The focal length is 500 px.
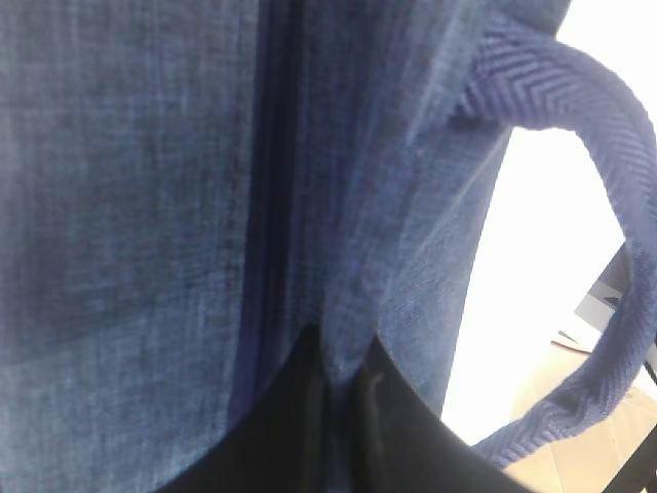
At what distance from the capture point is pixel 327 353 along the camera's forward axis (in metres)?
0.102

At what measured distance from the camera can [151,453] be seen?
0.114 m

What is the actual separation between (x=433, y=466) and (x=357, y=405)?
0.068 ft

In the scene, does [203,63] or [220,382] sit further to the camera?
[220,382]

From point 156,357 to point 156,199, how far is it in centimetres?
3.6

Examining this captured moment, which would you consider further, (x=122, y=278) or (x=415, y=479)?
(x=122, y=278)

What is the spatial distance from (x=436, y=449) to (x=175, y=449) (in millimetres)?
72

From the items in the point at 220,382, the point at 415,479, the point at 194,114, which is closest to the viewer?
the point at 415,479

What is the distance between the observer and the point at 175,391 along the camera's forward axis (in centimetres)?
11.1

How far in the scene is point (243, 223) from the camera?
103 mm

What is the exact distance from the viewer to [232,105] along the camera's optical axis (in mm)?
89

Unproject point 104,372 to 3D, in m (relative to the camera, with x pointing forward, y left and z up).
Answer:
(0.099, 0.043, -0.028)

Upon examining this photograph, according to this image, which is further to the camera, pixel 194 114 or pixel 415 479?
pixel 194 114

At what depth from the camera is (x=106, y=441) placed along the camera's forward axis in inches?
4.14

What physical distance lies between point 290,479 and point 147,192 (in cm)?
5.2

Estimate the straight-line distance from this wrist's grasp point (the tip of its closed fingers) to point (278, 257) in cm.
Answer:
3.4

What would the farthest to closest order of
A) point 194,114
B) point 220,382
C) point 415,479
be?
point 220,382
point 194,114
point 415,479

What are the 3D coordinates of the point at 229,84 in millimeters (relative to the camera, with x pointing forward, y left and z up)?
(87, 17, 25)

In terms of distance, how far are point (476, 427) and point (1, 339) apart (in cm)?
29.4

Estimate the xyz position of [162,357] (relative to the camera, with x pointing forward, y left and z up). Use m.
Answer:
(0.106, 0.035, -0.027)

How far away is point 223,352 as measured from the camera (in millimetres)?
114

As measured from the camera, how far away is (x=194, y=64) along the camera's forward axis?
82 mm

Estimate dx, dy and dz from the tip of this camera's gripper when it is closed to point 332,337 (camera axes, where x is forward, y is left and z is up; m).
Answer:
(-0.013, 0.002, 0.013)

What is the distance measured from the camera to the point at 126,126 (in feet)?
0.268
